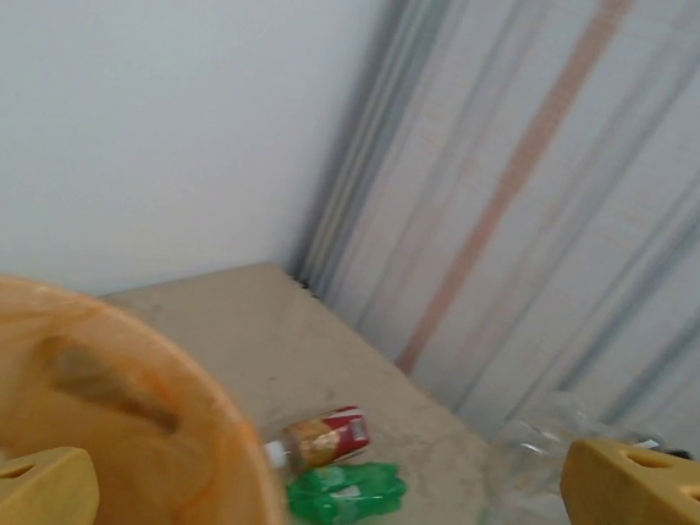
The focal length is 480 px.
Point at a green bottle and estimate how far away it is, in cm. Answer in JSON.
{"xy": [331, 495], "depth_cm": 50.4}
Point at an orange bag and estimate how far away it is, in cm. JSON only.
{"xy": [44, 366], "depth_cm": 25.2}
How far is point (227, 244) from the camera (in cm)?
84.4
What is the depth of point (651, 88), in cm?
57.6
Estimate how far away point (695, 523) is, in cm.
6.1
